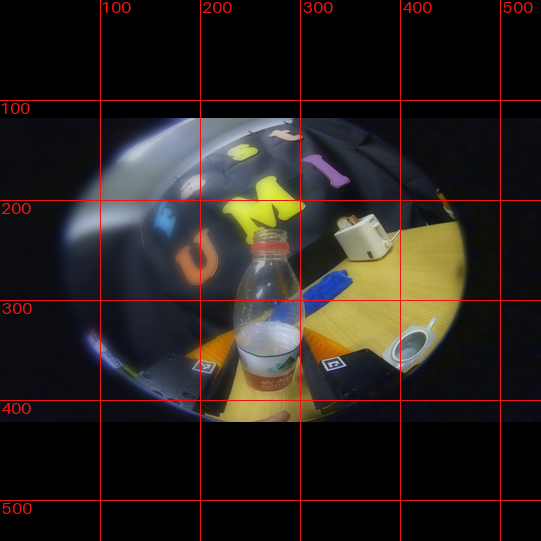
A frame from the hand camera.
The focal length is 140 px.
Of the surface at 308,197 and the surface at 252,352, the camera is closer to the surface at 252,352.
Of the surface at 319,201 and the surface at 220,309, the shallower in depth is the surface at 319,201.
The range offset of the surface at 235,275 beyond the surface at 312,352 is 53 cm.
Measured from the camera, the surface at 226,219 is 61 cm away.
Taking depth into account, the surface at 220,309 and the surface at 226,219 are 53 cm apart.
